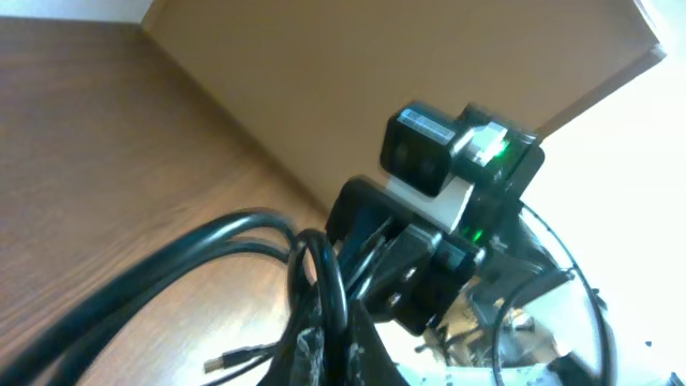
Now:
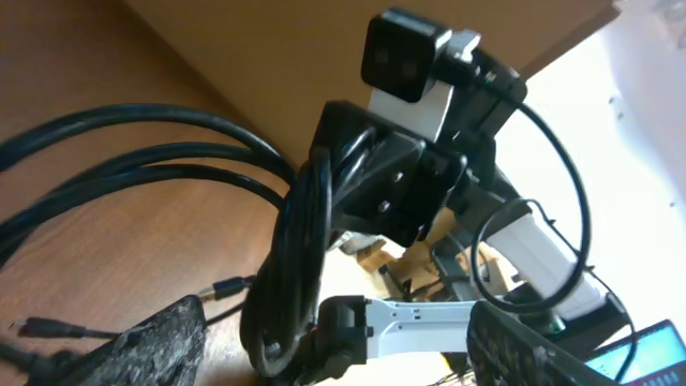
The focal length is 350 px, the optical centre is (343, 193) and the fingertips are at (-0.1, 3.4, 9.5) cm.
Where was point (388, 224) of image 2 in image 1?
[400, 311]
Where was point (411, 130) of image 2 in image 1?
[428, 217]
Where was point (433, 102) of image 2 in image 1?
[452, 193]
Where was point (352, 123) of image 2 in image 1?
[368, 207]
